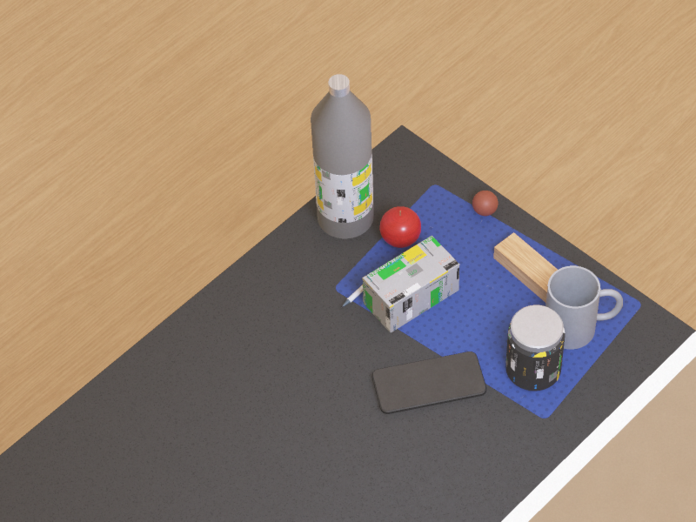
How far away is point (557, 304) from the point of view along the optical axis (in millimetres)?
2730

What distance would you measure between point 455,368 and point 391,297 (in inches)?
5.45

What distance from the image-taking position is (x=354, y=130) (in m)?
2.752

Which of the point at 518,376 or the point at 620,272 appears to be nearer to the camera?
the point at 518,376

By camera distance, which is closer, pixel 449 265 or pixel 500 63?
pixel 449 265

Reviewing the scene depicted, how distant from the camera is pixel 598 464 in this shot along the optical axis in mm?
2048

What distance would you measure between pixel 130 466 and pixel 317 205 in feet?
1.659

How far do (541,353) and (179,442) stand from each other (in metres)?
0.532

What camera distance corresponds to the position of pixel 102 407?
276.9 centimetres

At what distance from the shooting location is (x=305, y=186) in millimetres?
4063

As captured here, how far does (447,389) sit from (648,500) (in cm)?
52.7

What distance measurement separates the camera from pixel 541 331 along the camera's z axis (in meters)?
2.687

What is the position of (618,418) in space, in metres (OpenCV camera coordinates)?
(0.290, 0.170, 2.047)

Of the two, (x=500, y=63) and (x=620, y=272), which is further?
(x=500, y=63)

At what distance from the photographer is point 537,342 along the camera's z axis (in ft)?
8.783

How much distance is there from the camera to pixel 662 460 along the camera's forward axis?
2.235 meters

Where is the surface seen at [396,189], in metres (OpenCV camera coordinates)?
(0.076, -0.113, 2.996)
